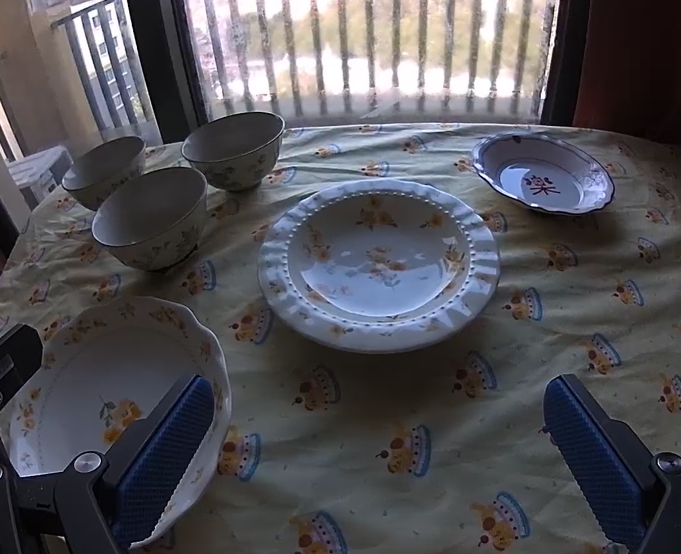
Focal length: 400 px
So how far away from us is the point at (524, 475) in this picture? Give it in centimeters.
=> Roughly 22.2 cm from the viewpoint.
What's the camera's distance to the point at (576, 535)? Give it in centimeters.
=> Maybe 18.4 cm.
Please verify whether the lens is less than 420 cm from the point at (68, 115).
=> Yes.
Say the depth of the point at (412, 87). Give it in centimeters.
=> Close to 72.0 cm.
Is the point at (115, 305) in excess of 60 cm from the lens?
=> No.
